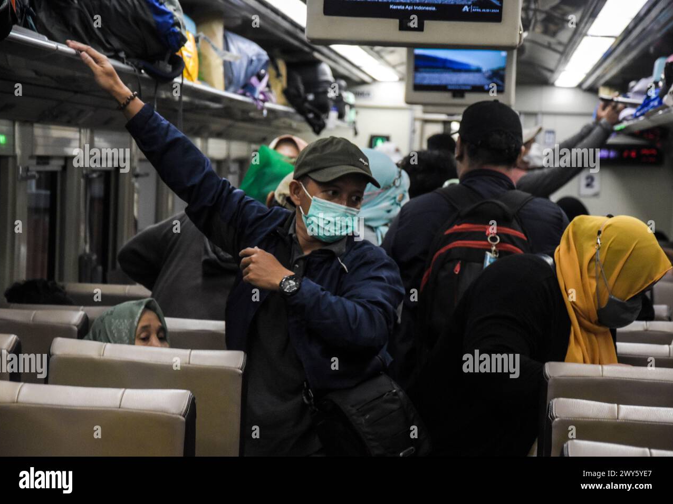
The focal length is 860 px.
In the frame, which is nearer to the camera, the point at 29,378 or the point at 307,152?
the point at 307,152

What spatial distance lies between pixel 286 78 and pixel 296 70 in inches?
6.8

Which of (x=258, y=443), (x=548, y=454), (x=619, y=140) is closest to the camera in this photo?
(x=548, y=454)

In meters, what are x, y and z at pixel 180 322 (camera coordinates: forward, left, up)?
(2.86, 0.52, -0.23)

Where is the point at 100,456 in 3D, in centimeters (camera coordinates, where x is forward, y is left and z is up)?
(166, 46, -40)

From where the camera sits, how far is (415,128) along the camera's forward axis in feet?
40.4

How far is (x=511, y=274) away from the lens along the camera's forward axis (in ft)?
7.07

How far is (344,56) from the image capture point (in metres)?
9.18

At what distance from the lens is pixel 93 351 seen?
209 centimetres

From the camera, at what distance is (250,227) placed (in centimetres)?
228

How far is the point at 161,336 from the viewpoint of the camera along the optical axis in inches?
111

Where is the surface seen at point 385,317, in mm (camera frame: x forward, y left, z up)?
(2125, -120, -161)

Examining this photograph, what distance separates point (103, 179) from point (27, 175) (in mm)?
1426

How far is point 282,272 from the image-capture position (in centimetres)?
204

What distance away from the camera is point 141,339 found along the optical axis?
2.78 metres

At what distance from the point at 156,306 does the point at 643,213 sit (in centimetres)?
979

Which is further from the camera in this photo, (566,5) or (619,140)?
(619,140)

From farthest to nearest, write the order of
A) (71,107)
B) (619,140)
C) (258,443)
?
1. (619,140)
2. (71,107)
3. (258,443)

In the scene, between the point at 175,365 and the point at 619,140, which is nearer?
the point at 175,365

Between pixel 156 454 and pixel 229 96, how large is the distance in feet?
14.7

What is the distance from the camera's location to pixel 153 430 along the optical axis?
1.66 metres

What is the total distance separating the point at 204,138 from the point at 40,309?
5233mm

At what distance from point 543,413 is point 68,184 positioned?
168 inches
